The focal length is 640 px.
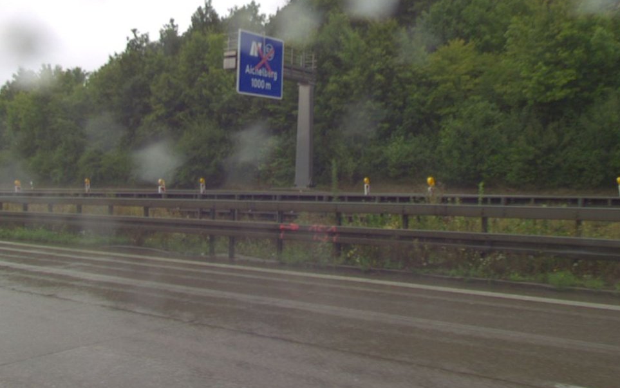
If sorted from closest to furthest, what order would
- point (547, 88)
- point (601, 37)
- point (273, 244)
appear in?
1. point (273, 244)
2. point (601, 37)
3. point (547, 88)

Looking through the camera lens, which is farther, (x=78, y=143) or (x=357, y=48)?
(x=78, y=143)

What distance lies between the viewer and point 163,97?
51.0 metres

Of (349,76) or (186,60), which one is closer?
(349,76)

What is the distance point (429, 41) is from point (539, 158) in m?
16.9

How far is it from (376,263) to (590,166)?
81.5ft

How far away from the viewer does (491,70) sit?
130 ft

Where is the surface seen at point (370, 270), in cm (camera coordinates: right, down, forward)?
(96, 123, 1096)

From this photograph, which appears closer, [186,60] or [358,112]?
[358,112]

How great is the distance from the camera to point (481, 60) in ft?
143

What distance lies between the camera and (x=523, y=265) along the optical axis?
1030 cm

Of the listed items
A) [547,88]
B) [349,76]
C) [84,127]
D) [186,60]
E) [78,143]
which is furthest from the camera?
[84,127]

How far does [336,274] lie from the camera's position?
1128 cm

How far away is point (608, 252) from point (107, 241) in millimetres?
10385

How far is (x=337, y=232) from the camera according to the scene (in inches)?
467

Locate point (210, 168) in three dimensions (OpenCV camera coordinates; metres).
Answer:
(-7.15, -1.77, 45.46)

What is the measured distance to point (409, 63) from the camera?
4213cm

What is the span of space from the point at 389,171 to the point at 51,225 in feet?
82.0

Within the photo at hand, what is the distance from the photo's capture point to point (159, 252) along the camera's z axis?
14.2 m

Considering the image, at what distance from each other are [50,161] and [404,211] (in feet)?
172

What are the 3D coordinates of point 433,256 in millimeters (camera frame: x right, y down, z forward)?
(1967, 975, 10877)

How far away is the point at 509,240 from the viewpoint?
10.4 metres

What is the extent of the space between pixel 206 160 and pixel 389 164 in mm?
13764
